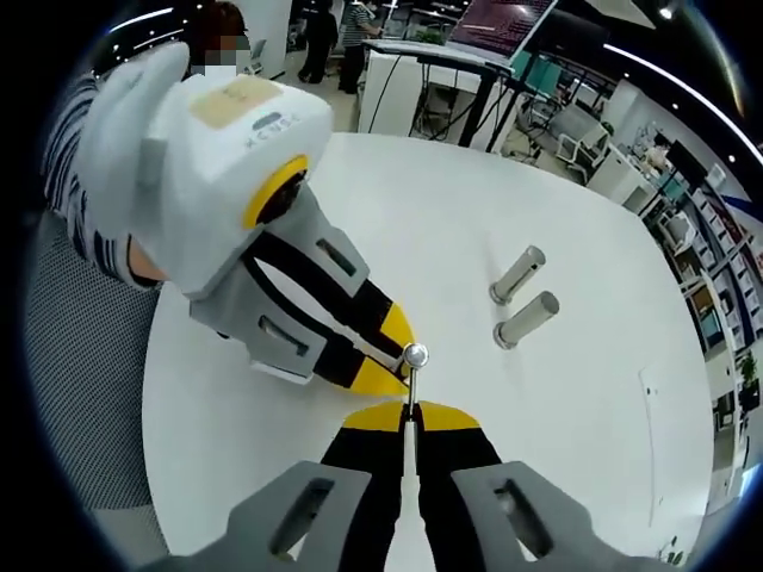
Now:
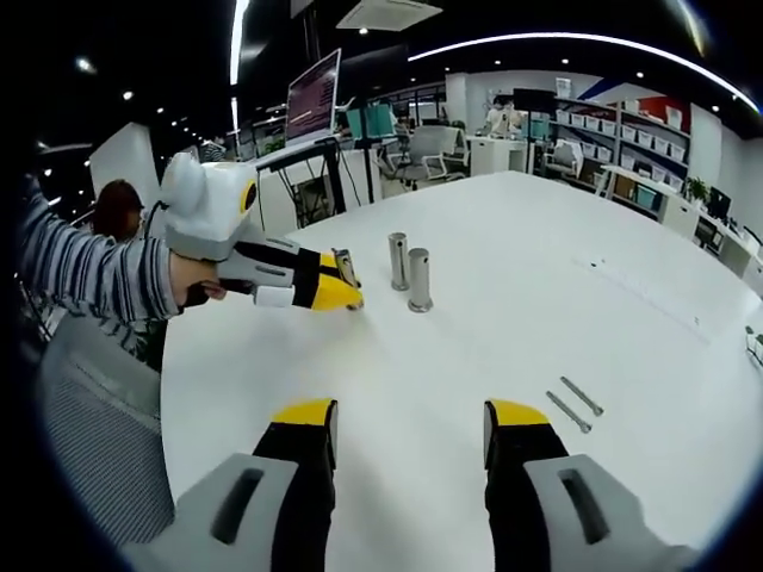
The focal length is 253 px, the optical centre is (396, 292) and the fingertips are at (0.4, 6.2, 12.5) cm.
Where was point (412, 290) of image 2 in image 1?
[511, 319]
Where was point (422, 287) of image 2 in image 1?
[524, 328]
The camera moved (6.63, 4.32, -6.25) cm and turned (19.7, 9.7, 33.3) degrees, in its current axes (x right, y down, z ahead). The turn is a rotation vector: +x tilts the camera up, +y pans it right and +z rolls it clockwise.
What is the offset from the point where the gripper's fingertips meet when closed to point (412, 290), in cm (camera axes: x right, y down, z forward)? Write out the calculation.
Same point in image 1: (511, 319)
Lens distortion: too large to triangulate
Depth by eye ≈ 25.4 cm
Right of the camera = (x − centre x) × depth / focal length = (412 − 396) × 25.4 / 253 = 1.6 cm
Down from the camera = (y − centre y) × depth / focal length = (290 − 292) × 25.4 / 253 = -0.2 cm
Offset = (right, down, depth) − fingertips = (1.6, -0.2, 25.4) − (0.4, 6.2, 12.5) = (1.2, -6.4, 12.9) cm
Would closing now pinch that exact spot? no
